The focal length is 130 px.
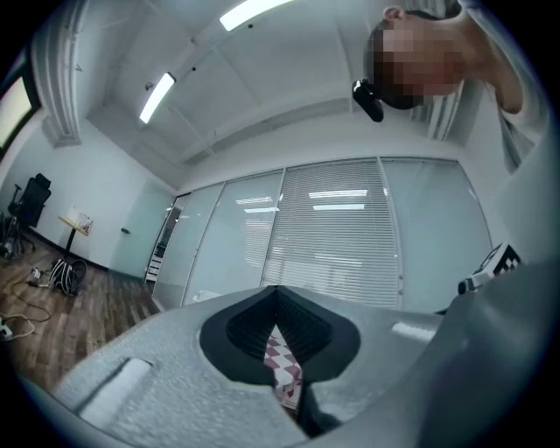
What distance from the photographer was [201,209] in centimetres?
214.8

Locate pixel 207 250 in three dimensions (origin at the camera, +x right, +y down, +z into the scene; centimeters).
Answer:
(-96.4, 36.8, 163.9)

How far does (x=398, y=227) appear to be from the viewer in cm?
87.0

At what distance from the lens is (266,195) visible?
163.1 cm

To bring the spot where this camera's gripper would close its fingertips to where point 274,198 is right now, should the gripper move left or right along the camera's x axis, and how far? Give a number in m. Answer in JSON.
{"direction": "left", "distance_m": 0.068}

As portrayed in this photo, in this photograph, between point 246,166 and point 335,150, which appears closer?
point 335,150

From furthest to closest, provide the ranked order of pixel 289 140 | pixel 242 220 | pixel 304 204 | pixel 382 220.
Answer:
pixel 289 140 → pixel 242 220 → pixel 304 204 → pixel 382 220

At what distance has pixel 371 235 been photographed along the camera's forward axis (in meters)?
0.963

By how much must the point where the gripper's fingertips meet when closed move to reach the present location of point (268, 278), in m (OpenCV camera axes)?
(-0.111, 0.458, 1.056)

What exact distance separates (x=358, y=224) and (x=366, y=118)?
6.123ft

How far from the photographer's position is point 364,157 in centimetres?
125.8

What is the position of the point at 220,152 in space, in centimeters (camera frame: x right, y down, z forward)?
(-147.2, -179.1, 294.6)

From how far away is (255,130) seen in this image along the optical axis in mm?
2430

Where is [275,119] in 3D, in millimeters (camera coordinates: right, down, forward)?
(-78, -1966, 2115)

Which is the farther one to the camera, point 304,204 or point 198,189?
point 198,189

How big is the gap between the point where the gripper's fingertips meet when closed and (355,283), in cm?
103.2

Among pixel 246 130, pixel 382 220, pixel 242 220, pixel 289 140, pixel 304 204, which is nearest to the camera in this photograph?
pixel 382 220

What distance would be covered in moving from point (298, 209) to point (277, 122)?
1992 mm

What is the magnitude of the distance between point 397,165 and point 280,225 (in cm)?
146.8

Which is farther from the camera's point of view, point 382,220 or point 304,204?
point 304,204

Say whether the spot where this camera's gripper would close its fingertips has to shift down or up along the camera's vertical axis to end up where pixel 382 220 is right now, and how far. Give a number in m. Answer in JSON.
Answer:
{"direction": "up", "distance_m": 0.083}

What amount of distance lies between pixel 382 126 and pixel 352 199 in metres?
1.417

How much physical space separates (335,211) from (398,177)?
80.0 cm

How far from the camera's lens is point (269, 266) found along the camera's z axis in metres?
1.214

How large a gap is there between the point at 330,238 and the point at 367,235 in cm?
31.9

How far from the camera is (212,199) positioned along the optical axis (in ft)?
6.996

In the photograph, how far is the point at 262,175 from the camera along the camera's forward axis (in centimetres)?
186.1
